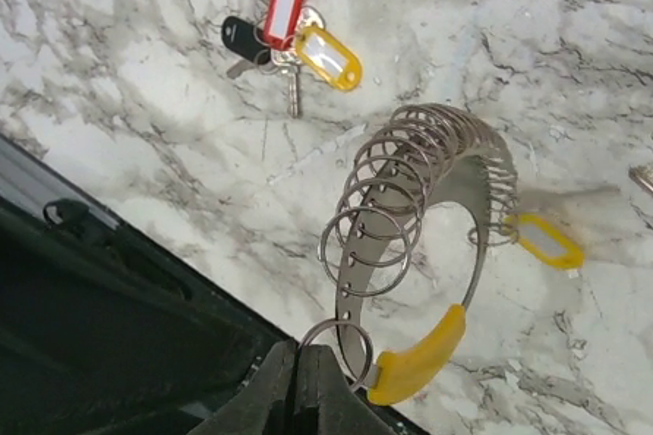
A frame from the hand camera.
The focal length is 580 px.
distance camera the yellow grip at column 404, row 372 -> 186 millimeters.
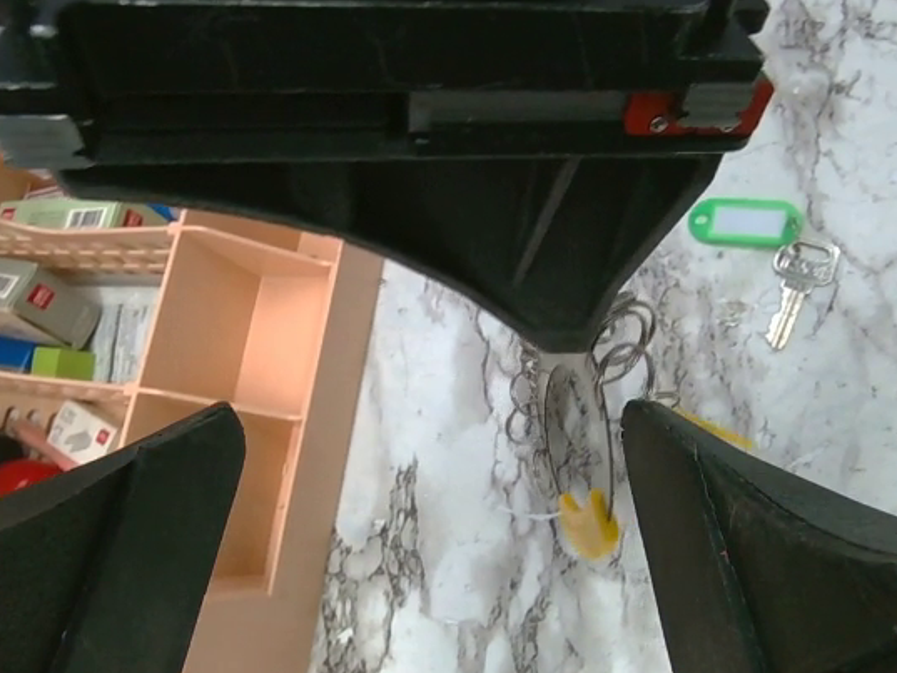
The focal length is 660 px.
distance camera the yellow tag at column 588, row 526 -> 288 millimeters.
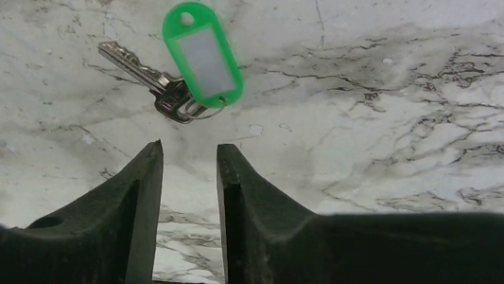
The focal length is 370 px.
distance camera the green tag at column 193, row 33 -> 141 millimeters.
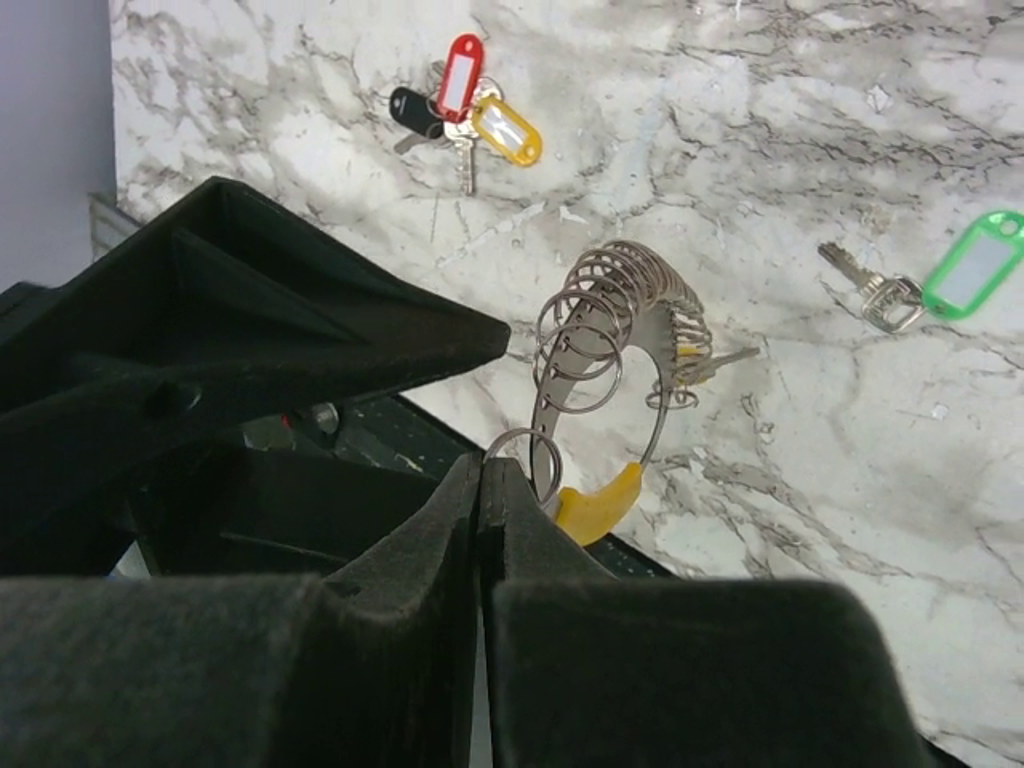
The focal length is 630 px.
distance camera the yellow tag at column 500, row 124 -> 360 millimeters.
